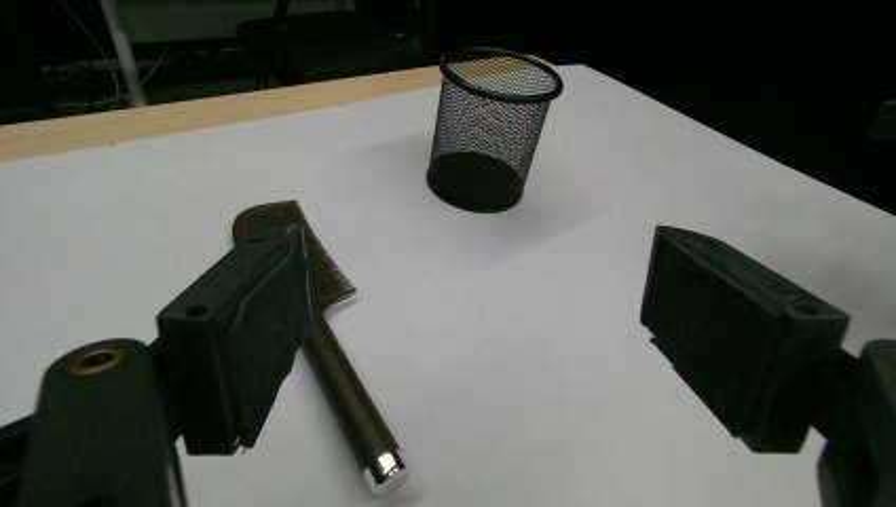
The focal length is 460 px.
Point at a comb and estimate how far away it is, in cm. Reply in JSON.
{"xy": [330, 290], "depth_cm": 27.5}
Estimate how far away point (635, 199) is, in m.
0.418
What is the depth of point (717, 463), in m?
0.239
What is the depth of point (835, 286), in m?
0.371
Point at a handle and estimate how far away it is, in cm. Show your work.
Position in the image: (364, 429)
Opposite edges: (334, 411), (368, 395)
Apparent size = √((368 − 334)² + (411 − 395)²) = 38 px
Physical size ≈ 1.7 cm
Distance from the camera = focal length × physical size ÷ apparent size = 460 × 1.7 ÷ 38 = 20.6 cm
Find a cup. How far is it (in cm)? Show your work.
Position in the image: (489, 163)
Opposite edges: (485, 213), (503, 49)
Apparent size = √((503 − 485)² + (213 − 49)²) = 165 px
Physical size ≈ 12.9 cm
Distance from the camera = focal length × physical size ÷ apparent size = 460 × 12.9 ÷ 165 = 36.0 cm
